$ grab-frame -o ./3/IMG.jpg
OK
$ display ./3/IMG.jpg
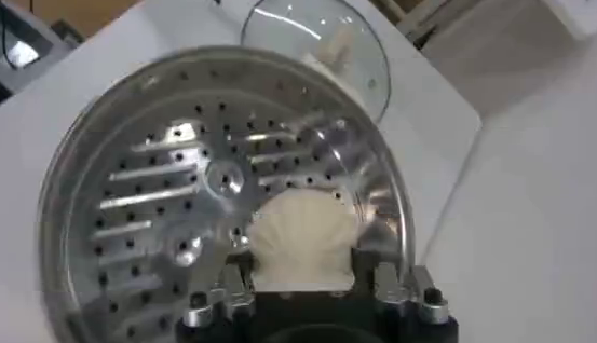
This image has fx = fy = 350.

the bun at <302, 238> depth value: 0.192 meters
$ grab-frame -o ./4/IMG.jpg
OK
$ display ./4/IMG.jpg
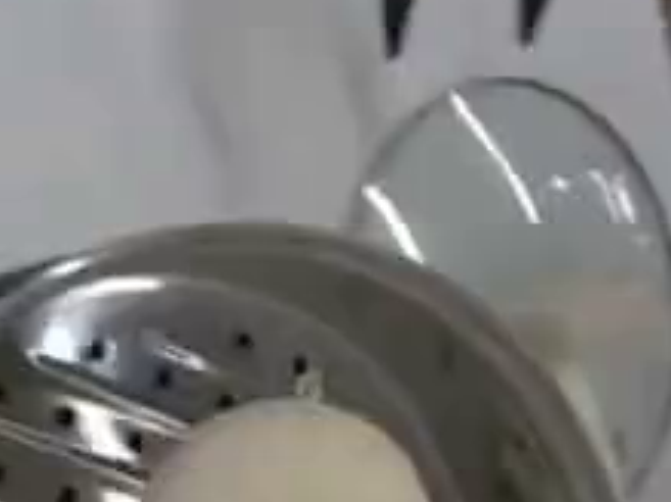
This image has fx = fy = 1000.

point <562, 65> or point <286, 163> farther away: point <562, 65>
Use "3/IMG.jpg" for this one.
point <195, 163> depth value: 0.329 meters
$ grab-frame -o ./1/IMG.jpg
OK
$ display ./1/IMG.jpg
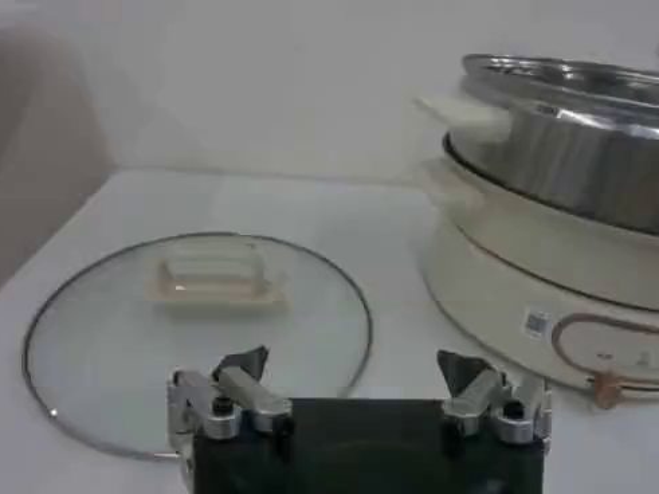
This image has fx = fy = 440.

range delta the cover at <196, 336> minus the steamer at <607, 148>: 0.103 meters
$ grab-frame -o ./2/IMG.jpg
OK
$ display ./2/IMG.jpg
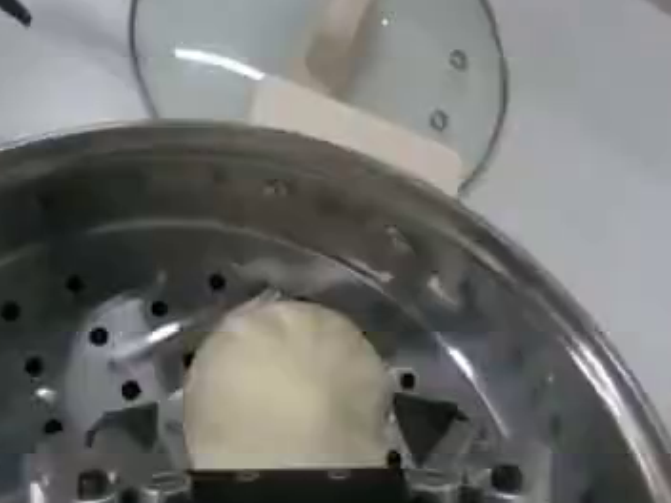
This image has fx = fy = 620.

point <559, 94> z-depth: 0.512 meters
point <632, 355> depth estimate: 0.464 meters
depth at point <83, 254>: 0.221 meters
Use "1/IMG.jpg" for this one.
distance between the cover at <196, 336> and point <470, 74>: 0.314 meters
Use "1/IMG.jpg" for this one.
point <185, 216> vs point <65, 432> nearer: point <65, 432>
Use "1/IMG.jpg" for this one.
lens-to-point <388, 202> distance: 0.646 meters
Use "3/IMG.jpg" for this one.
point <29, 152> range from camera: 0.400 meters
